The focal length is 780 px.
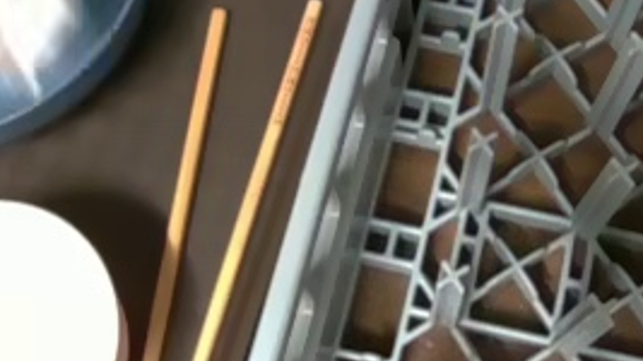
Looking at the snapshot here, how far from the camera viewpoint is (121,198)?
1.286 feet

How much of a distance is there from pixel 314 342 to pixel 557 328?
10.7 centimetres

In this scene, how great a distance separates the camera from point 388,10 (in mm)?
332

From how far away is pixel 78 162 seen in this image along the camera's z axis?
1.317 feet

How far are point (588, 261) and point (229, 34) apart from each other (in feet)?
0.70

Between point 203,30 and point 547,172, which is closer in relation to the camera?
point 547,172

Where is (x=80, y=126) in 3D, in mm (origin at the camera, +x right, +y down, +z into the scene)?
(-119, -27, 408)

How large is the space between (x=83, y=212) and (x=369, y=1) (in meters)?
0.18

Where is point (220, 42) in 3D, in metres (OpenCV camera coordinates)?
(-0.050, -0.071, 0.411)

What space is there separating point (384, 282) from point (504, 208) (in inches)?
2.56

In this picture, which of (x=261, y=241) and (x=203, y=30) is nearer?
(x=261, y=241)

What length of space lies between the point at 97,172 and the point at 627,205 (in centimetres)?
25.6

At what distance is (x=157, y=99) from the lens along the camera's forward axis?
408mm

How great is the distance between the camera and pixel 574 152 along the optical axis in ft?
1.20

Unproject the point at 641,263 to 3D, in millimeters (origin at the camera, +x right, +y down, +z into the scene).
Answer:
(147, 38, 343)

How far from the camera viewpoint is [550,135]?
1.219 ft

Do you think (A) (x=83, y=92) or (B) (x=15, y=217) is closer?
(B) (x=15, y=217)

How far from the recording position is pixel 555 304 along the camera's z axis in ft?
1.10

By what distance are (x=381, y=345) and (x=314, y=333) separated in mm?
57

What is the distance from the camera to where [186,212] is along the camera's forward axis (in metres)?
0.38

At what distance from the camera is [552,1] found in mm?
396
